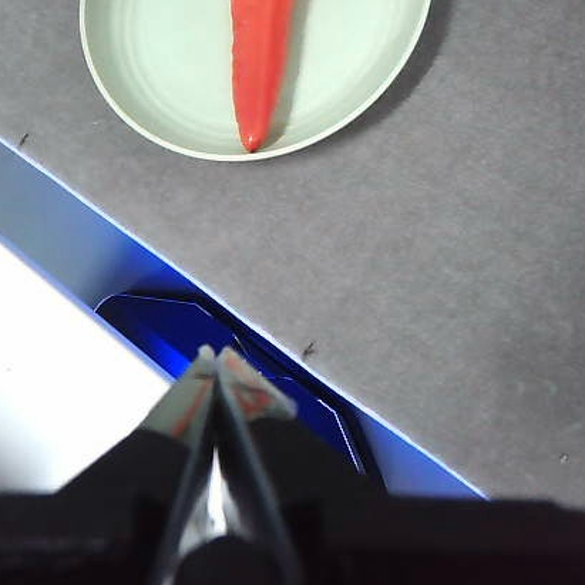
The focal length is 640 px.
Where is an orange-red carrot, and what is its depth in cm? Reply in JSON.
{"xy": [264, 6], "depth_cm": 34.1}
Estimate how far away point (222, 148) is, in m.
0.356
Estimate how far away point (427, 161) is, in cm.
34.0
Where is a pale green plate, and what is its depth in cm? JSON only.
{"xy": [363, 22], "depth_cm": 35.9}
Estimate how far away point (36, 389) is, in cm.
36.9
